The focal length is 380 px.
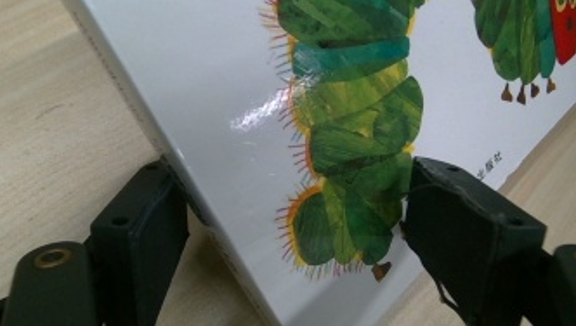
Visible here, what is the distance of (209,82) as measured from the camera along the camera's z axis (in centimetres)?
6.9

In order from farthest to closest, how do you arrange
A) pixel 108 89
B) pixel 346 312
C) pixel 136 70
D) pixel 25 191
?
pixel 108 89 > pixel 25 191 > pixel 346 312 > pixel 136 70

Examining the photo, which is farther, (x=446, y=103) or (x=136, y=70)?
(x=446, y=103)

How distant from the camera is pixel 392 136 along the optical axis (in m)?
0.092

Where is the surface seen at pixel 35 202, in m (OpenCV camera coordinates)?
(-0.075, 0.012, 0.108)

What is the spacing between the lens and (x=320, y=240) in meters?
0.082

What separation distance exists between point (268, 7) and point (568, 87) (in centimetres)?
15.6

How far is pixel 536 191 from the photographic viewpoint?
0.533ft

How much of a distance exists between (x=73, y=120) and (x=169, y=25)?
0.247 ft

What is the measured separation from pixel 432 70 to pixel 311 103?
40 millimetres

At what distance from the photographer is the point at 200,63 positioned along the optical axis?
0.068 m

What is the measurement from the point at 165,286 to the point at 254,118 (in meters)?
0.040

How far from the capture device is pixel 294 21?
0.077m

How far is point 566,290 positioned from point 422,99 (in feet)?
0.175

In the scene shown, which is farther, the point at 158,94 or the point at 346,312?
the point at 346,312

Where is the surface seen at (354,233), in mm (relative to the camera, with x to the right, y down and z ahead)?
(15, 16, 87)

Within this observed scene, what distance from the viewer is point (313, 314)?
0.082 meters

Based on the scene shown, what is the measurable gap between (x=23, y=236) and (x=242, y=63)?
0.084 meters

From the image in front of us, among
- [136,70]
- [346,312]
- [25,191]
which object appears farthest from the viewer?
[25,191]

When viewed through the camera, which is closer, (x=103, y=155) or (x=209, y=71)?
(x=209, y=71)

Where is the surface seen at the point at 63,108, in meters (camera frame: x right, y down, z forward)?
(-0.075, -0.018, 0.121)

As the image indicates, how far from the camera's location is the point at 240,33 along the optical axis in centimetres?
7.2

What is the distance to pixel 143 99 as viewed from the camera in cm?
6.3
